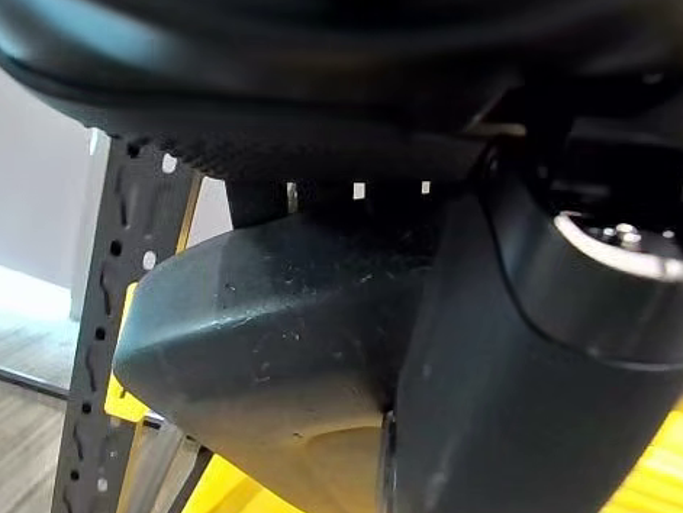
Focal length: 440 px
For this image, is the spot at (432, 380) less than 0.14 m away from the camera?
Yes.

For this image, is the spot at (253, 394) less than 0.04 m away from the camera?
No.

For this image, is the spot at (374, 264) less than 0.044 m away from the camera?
No.

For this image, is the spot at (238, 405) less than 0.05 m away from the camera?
No.

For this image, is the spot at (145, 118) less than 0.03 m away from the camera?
No.

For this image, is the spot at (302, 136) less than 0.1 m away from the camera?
Yes.

